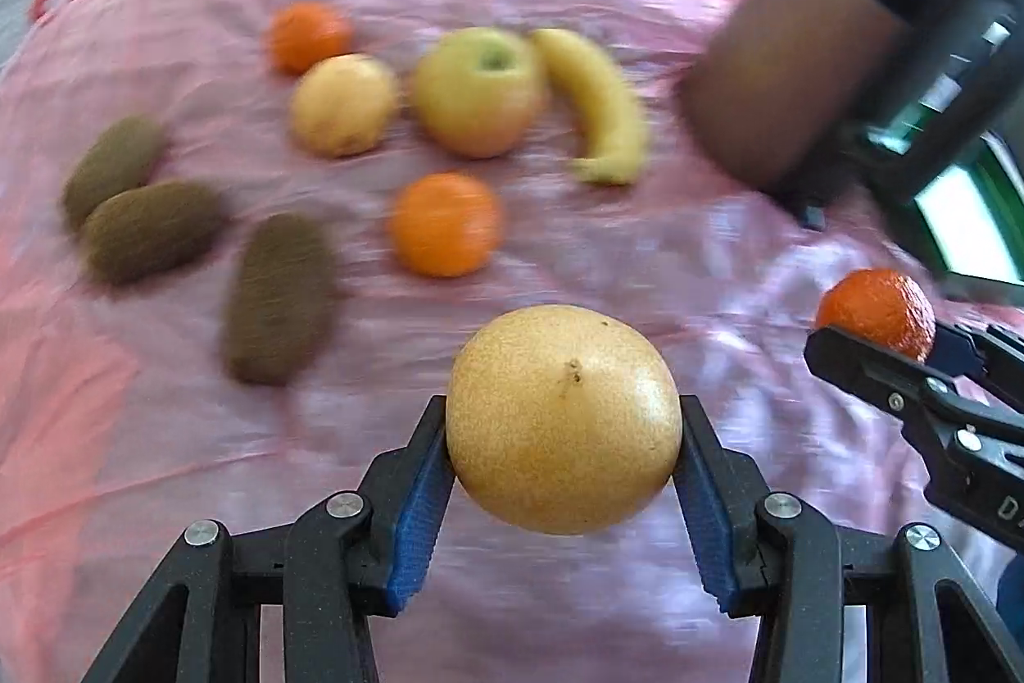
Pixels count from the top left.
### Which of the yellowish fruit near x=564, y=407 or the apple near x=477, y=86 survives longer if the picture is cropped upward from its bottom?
The apple.

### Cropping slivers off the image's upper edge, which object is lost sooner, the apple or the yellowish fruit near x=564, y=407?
The apple.

